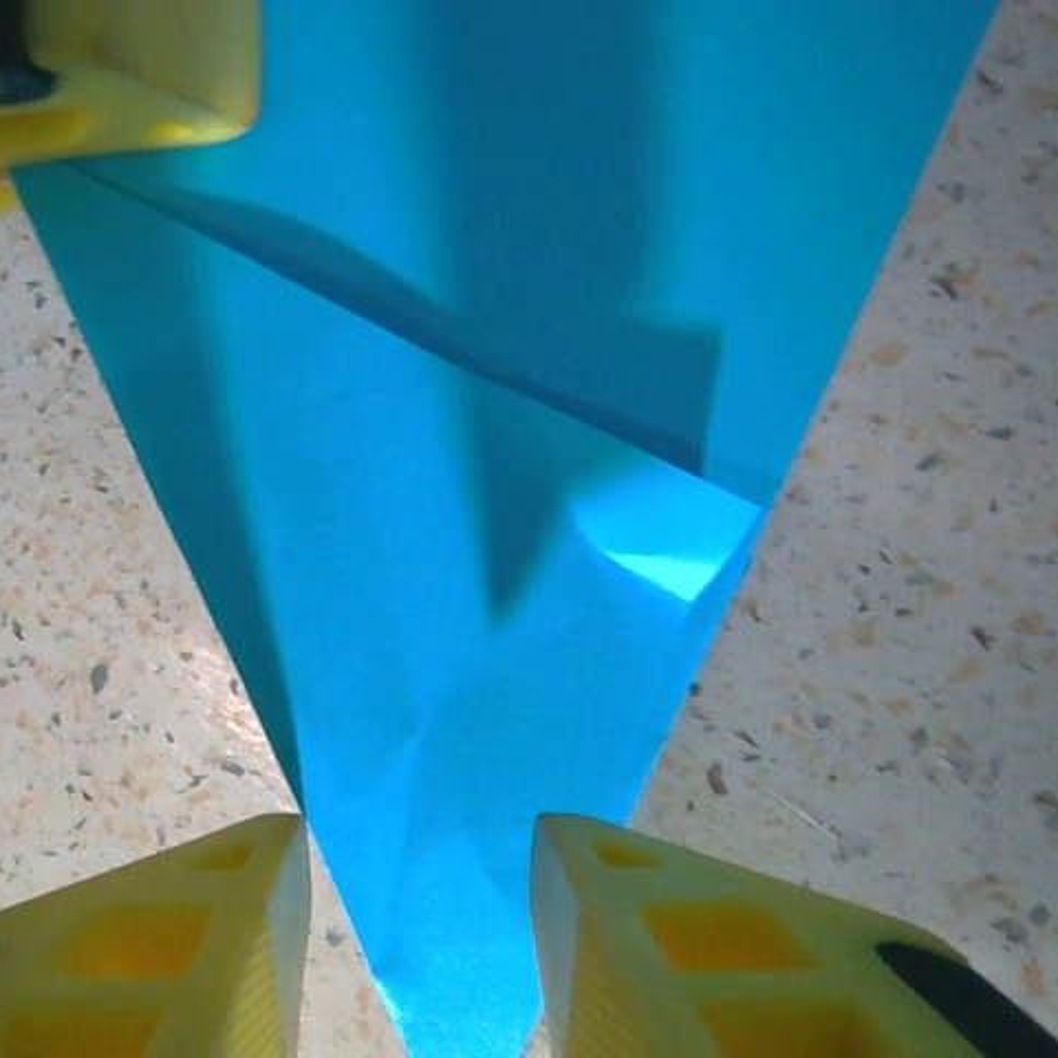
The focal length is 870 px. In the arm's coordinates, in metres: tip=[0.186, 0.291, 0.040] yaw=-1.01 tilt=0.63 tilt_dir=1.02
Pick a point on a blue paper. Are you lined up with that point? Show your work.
Blue paper: at (463, 347)
Going straight down, the gripper lands at: (482, 805)
Gap right in the image ≈ -0.001 m
Gap up in the image ≈ 0.064 m
Image right, in the arm's axes = (cos(yaw), sin(yaw)) = (cos(-1.01), sin(-1.01)) = (0.532, -0.847)
Image up, in the arm's axes = (-sin(yaw), cos(yaw)) = (0.847, 0.532)
Move = gap right × image right + gap up × image up = -0.001 × (0.532, -0.847) + 0.064 × (0.847, 0.532) = (0.054, 0.035) m
Goal = tip + move = (0.186, 0.291) + (0.054, 0.035) = (0.240, 0.326) m
Length of the move = √(0.054² + 0.035²) = 0.064 m
Lined up (within 0.02 m)? 0.064 ≥ 0.02, so no
